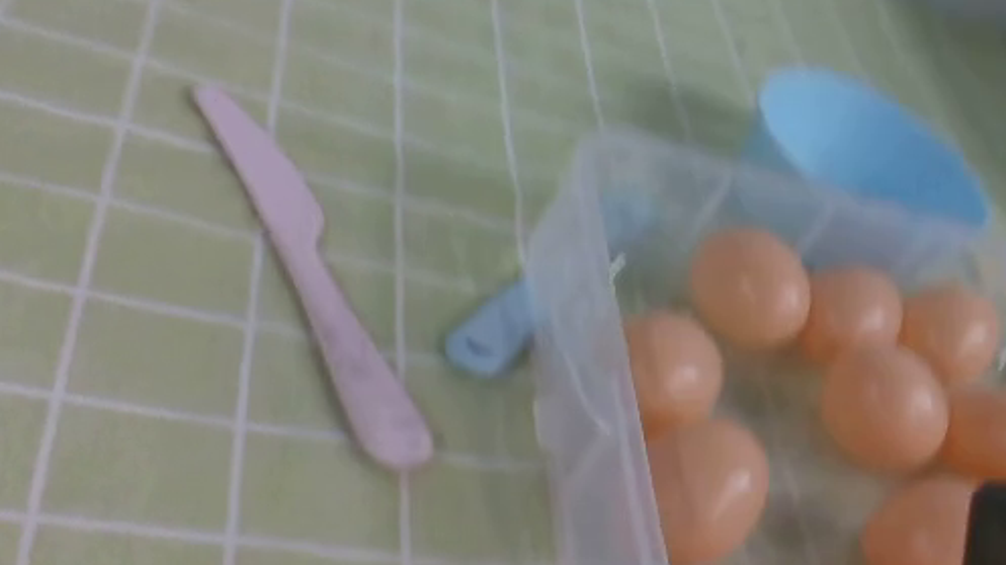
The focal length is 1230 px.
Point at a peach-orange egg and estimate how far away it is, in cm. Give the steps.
Location: (709, 468)
Endpoints: (696, 423), (728, 551)
Span in pixels = √((728 − 696)² + (551 − 423)²) = 132 px
Real span ≈ 3.8 cm
Depth = focal length × real span / span in pixels = 1230 × 3.8 / 132 = 35.4 cm
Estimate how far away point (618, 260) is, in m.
0.446
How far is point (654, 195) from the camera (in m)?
0.433
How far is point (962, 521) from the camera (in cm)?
37.4
